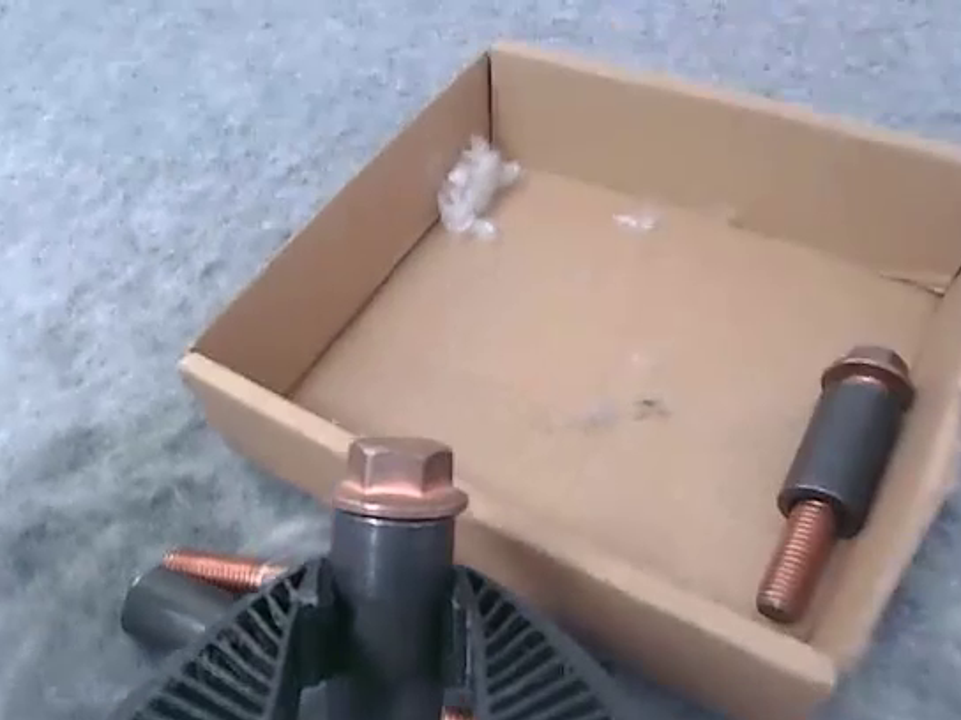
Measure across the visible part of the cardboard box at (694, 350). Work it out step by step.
Physical size ≈ 16.7 cm
Opposite edges: (360, 172), (947, 485)
Size in the image = √((947 − 360)² + (485 − 172)²) = 665 px
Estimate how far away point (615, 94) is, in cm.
24.5
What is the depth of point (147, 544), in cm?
20.5
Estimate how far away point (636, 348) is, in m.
0.23
